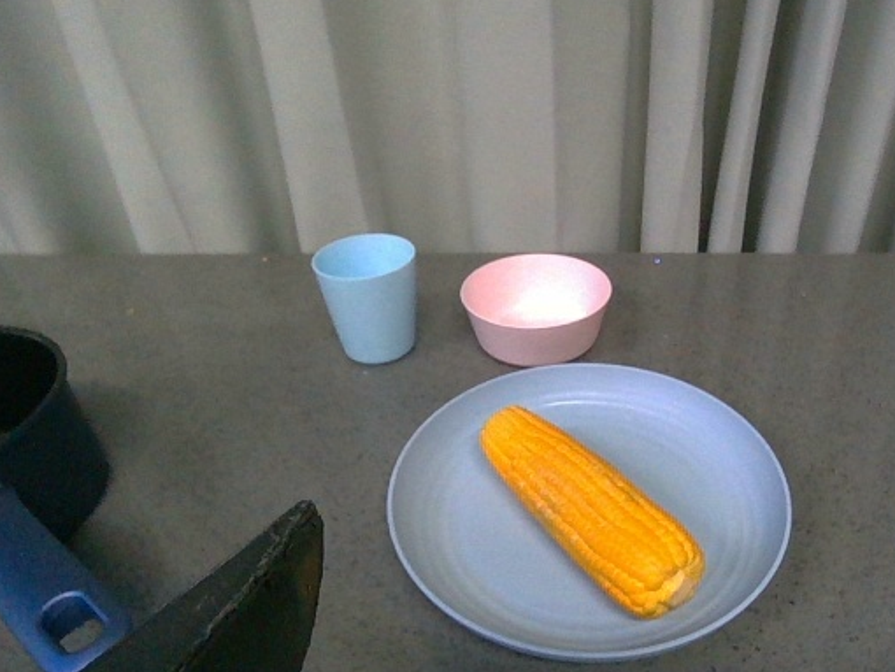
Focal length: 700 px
- How much is the width of the corn?
- Roughly 47 mm.
- What depth would a depth sensor at the camera report for the corn?
- Roughly 341 mm.
